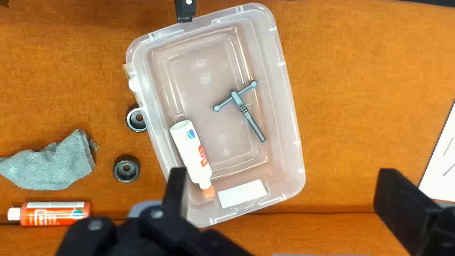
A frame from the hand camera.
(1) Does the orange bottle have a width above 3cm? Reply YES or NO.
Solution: YES
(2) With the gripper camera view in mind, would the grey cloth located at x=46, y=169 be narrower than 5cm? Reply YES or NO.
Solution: NO
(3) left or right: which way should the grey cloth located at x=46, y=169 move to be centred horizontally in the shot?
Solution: Right
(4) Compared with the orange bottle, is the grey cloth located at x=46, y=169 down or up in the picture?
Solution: Up
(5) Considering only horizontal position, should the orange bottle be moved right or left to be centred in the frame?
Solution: Right
